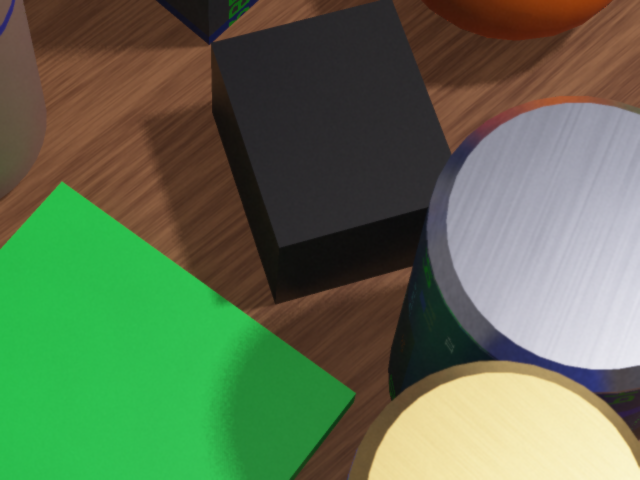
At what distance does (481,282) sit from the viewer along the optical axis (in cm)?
37.2

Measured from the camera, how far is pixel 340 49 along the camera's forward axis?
471 millimetres

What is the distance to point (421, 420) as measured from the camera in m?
0.346

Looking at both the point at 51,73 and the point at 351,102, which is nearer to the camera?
the point at 351,102

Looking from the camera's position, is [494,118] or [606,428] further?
[494,118]

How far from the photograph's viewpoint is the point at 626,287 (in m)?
0.373

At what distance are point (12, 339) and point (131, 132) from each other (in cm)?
7.7

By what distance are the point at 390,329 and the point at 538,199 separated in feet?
0.371

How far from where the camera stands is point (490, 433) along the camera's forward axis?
346mm

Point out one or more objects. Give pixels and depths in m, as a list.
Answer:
- block [329,145]: 0.459 m

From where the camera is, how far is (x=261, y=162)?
0.456m

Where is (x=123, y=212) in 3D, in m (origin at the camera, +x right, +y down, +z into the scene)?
(-0.058, -0.008, 0.494)

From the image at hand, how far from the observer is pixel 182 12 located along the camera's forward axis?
1.686 ft

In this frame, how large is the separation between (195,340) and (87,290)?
0.034 meters

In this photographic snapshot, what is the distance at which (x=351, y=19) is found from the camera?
47.5 cm

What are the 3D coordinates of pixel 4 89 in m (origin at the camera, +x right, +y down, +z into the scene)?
(-0.084, -0.040, 0.443)

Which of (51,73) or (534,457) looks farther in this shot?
(51,73)

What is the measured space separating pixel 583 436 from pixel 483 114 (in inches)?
7.28
